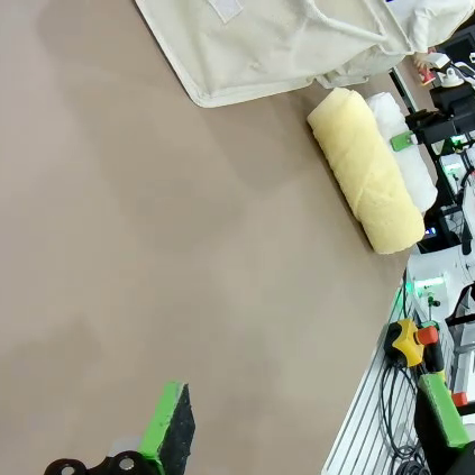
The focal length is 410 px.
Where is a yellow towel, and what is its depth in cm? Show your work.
Location: (364, 167)
Edges: (328, 96), (406, 248)
Apparent size = √((406 − 328)² + (248 − 96)²) = 171 px
Actual size ≈ 21.7 cm
Depth = focal length × actual size / apparent size = 410 × 21.7 / 171 = 52.0 cm
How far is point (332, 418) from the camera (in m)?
0.371
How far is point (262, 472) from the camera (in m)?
0.281
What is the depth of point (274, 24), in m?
0.277
